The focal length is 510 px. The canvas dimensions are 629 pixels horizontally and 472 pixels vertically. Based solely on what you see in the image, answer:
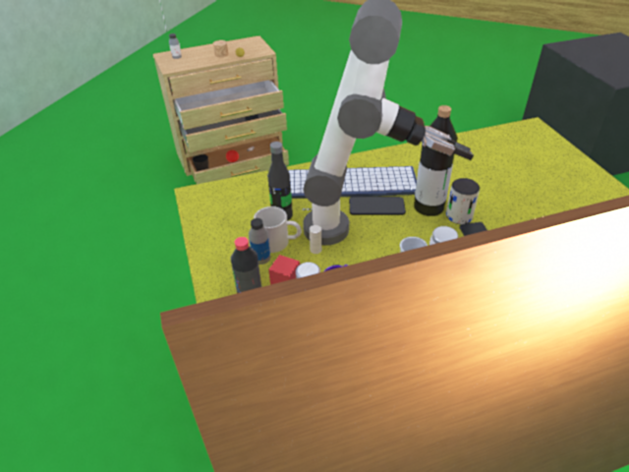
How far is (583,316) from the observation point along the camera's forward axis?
0.771 meters

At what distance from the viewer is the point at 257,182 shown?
61.72 inches

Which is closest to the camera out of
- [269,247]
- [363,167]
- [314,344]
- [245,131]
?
[314,344]

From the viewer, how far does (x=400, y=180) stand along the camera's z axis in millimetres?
1531

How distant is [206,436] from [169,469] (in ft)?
3.376

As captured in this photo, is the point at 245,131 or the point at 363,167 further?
the point at 245,131

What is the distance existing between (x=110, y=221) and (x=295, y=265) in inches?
57.62

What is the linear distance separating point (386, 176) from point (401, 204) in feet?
0.414

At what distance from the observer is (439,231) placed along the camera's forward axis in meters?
1.190

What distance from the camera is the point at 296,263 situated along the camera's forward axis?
1.233 meters

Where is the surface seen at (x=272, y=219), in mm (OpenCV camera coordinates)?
(-111, -43, 1370)

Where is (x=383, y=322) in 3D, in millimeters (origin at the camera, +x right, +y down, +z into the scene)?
(83, 103, 614)

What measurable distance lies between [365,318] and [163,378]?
1362mm

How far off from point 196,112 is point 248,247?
4.398 feet

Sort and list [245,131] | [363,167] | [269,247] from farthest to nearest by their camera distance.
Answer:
[245,131] > [363,167] > [269,247]

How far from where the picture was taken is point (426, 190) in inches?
54.28

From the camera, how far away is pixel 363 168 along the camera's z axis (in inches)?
62.20

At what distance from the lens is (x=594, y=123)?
2.327 meters

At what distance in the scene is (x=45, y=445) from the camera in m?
1.605

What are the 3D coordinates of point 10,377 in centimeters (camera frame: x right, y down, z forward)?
(-103.9, 48.2, 179.0)

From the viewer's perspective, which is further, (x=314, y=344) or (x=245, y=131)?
(x=245, y=131)

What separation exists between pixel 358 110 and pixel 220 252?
53.2 centimetres

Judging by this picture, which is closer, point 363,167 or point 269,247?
point 269,247
